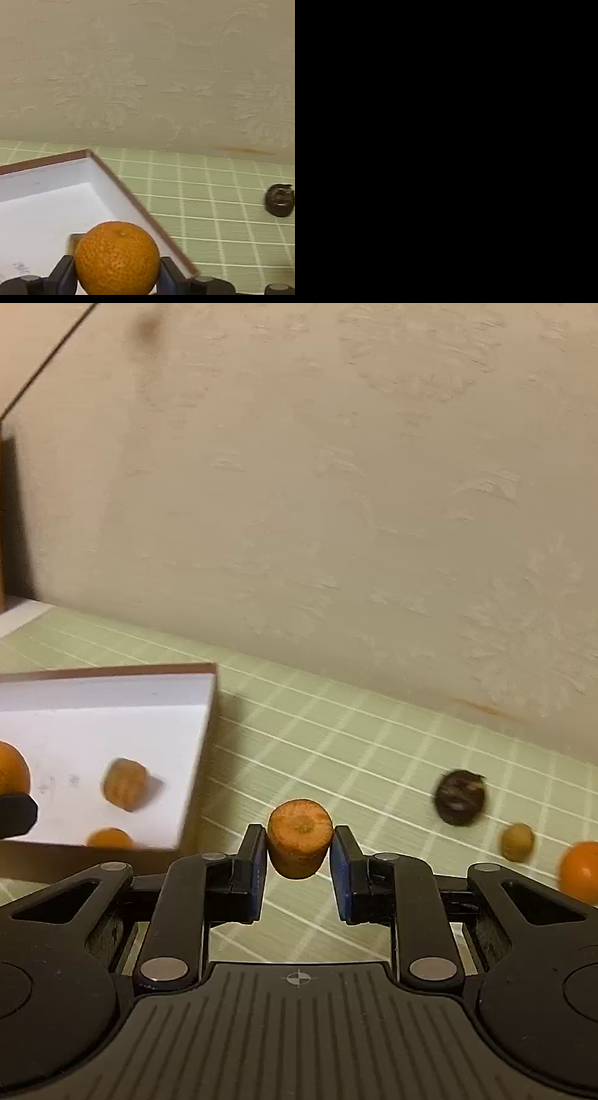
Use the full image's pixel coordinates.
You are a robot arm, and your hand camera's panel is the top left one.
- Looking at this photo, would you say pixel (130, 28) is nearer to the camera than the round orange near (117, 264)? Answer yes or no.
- No.
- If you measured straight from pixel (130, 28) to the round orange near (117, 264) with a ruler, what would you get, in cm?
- 37.2 cm.
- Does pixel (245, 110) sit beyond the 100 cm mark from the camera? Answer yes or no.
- No.
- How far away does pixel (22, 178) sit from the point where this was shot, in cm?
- 35.6 cm.
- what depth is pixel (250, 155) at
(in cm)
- 51.6 cm.
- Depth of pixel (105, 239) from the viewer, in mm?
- 137 mm.
